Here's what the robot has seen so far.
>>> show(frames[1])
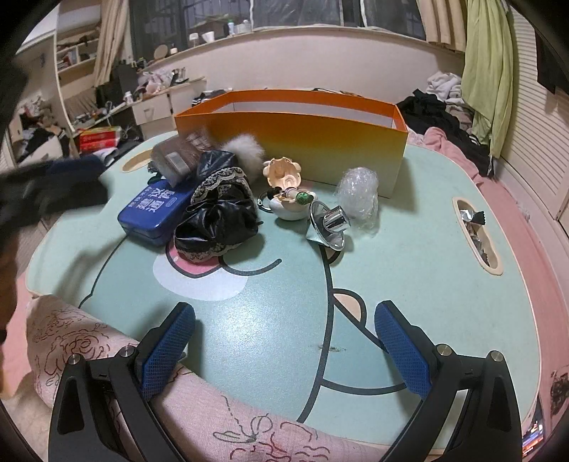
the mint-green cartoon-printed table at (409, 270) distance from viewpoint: 5 inches
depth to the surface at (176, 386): 3 inches
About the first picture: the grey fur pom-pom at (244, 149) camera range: 7 inches
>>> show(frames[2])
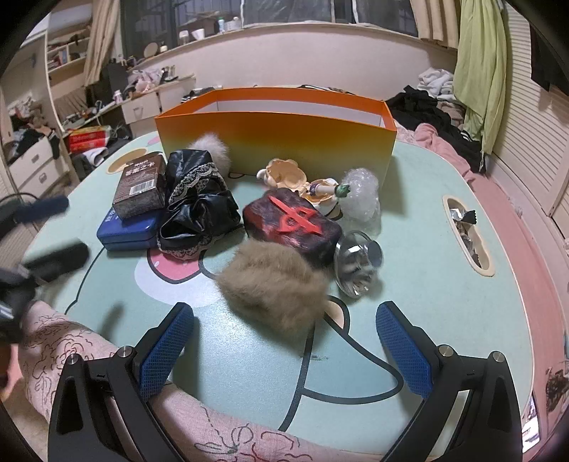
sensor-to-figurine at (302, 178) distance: 7 inches
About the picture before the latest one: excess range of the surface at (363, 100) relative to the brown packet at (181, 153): 2 inches
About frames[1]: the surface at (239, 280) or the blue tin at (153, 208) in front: The surface at (239, 280)
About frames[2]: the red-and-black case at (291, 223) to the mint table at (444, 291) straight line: 4 inches
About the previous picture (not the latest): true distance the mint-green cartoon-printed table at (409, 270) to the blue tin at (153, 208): 8 inches
